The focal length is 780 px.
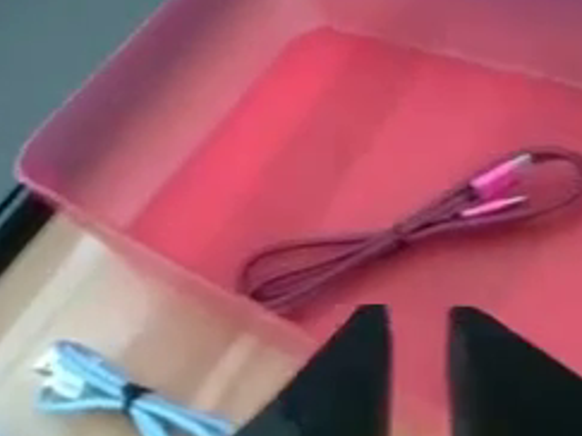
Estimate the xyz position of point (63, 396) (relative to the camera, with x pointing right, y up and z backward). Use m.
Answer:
(-0.094, -0.074, -0.327)

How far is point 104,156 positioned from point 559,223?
21.0 centimetres

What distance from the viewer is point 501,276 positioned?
297 mm

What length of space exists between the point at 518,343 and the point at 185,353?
0.253m

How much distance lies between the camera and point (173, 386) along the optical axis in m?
0.320

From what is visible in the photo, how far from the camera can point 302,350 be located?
286 millimetres

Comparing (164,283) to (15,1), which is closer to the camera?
(164,283)

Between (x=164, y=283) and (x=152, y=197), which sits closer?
(x=164, y=283)

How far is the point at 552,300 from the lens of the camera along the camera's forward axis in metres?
0.283

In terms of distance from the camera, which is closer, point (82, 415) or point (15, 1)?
point (82, 415)

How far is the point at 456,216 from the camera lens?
1.036 feet

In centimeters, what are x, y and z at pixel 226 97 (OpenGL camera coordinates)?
(-3.4, 6.4, -41.4)

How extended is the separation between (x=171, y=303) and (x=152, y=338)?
0.060 ft

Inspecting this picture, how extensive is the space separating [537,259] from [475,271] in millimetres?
24

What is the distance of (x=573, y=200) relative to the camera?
0.999 feet

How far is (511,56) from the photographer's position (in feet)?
1.172

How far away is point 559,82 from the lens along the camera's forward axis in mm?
345

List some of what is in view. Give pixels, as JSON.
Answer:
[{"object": "thin red cable", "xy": [417, 223]}]
